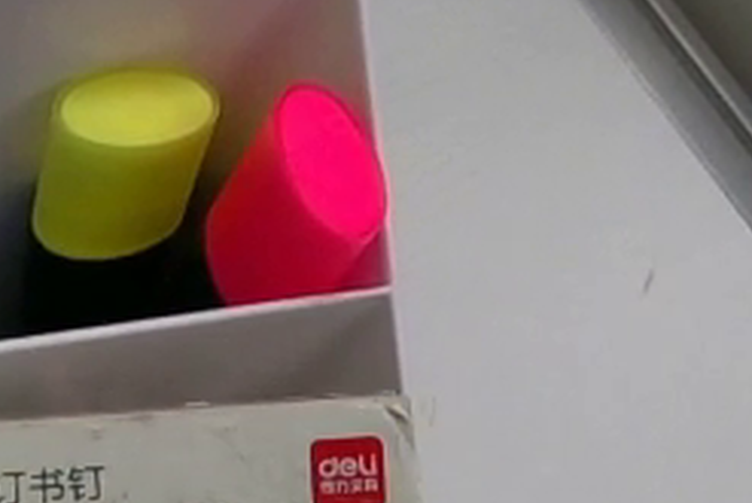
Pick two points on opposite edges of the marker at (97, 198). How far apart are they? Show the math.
Actual size ≈ 2.4 cm
Opposite edges: (38, 186), (181, 217)
Size in the image = √((181 - 38)² + (217 - 186)²) = 146 px
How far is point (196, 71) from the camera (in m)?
0.186
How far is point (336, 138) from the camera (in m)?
0.168
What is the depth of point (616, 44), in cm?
38.6
